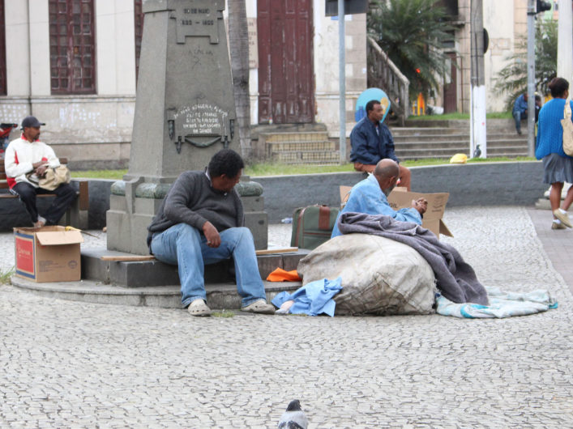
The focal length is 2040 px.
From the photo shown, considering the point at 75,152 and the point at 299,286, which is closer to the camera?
the point at 299,286

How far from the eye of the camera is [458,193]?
30659 mm

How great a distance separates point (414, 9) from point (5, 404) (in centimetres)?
4482

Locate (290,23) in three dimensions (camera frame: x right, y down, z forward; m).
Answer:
(0.09, -4.15, 44.47)

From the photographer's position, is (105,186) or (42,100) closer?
(105,186)

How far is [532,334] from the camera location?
1306 cm

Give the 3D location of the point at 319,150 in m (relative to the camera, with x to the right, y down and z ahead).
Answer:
(0.71, -1.37, 43.44)

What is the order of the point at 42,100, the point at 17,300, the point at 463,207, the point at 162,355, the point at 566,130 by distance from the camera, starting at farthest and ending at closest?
the point at 42,100
the point at 463,207
the point at 566,130
the point at 17,300
the point at 162,355

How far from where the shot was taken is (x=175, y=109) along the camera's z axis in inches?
643

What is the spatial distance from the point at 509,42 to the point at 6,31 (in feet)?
99.8

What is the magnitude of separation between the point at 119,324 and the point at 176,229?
1294mm

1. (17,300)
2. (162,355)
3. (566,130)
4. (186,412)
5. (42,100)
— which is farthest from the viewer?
(42,100)

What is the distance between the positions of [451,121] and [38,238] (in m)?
34.3

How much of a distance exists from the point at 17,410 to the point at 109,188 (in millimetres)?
16154

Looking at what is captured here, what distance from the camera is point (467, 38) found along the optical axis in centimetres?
6657

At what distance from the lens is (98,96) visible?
1625 inches

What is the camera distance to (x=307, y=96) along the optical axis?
45.1m

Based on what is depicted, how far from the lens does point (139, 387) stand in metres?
10.3

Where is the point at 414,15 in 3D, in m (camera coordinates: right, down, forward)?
(3.36, -5.23, 53.66)

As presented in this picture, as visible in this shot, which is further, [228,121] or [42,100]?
[42,100]

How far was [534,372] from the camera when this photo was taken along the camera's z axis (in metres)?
11.1

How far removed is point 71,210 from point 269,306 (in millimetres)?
11078

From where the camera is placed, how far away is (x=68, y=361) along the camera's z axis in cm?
1133
